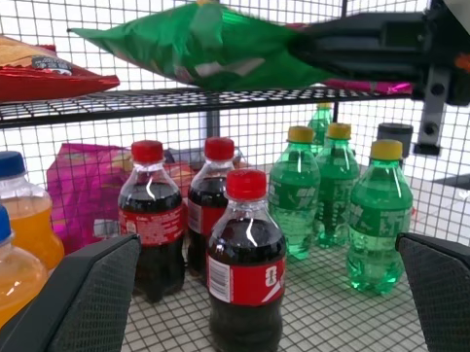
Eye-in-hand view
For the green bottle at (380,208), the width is two inches.
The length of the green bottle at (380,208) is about six inches.
